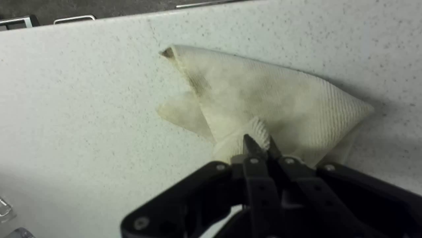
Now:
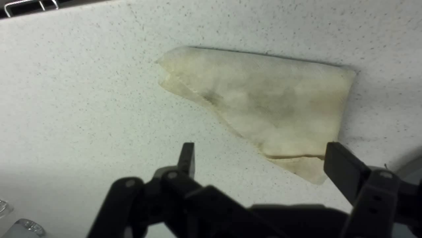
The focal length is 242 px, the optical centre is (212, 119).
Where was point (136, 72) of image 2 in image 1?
[147, 90]
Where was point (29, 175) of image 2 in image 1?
[35, 182]
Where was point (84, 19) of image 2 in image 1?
[106, 31]
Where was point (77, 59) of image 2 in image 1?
[94, 70]
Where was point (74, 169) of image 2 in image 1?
[75, 184]
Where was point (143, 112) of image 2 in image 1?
[148, 134]
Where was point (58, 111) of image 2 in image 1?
[69, 121]
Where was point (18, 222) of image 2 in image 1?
[17, 230]
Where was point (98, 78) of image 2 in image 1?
[110, 92]
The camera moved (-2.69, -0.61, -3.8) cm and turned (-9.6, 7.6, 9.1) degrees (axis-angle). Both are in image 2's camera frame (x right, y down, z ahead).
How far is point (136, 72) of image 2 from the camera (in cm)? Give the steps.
Match in image 1: (147, 90)
Lens distortion: small
With the camera's turn undone = (147, 90) rotated by (9.6, -7.6, -9.1) degrees = (101, 60)
Disparity in x = 101 - 136 = -35 px
Pixels from centre = 101 - 212 = -111 px
Depth = (focal length × move right - pixels from centre × move ahead) / disparity = (242 × (-2.69) - (-111) × (-3.8)) / (-35) = (-650.98 - 421.8) / (-35) = -1072.78 / (-35) = 30.7 cm
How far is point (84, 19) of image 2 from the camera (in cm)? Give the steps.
Match in image 1: (106, 31)
Lens distortion: small
With the camera's turn undone = (106, 31) rotated by (9.6, -7.6, -9.1) degrees = (36, -3)
Disparity in x = 36 - 84 = -48 px
Pixels from centre = 36 - 212 = -176 px
Depth = (focal length × move right - pixels from centre × move ahead) / disparity = (242 × (-2.69) - (-176) × (-3.8)) / (-48) = (-650.98 - 668.8) / (-48) = -1319.78 / (-48) = 27.5 cm
